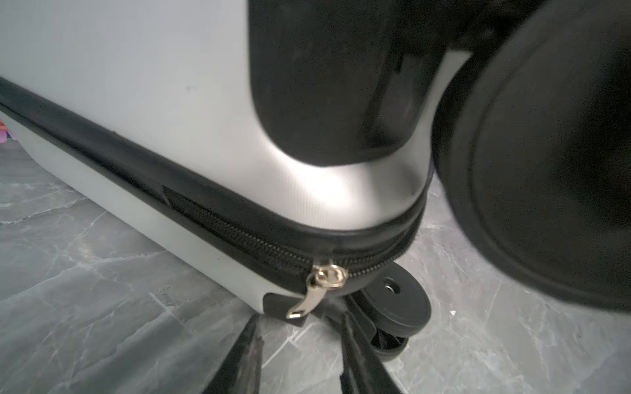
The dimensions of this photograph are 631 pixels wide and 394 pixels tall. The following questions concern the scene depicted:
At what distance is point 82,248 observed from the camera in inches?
7.60

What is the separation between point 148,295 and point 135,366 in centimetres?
4.6

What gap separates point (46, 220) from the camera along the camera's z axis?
0.21 meters

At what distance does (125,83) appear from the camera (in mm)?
81

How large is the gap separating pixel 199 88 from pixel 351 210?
6.2 cm

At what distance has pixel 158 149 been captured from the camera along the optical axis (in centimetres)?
9.1

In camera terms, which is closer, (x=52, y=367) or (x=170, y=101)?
(x=170, y=101)

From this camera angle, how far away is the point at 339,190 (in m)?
0.08

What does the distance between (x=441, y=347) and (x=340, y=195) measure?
182 millimetres

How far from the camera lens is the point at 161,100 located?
78mm

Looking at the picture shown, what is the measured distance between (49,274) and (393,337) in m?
0.27

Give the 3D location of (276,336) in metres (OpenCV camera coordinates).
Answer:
(-0.022, 0.097, 0.167)

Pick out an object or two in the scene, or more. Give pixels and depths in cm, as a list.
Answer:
- luggage (324, 194): 7.7 cm

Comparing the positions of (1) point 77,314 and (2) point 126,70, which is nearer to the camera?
(2) point 126,70

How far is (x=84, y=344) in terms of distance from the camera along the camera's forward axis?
14.7 cm

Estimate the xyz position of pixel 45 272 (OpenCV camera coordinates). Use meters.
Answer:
(-0.207, 0.055, 0.175)

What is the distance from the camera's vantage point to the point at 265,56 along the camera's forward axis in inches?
2.24

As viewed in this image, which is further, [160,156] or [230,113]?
[160,156]
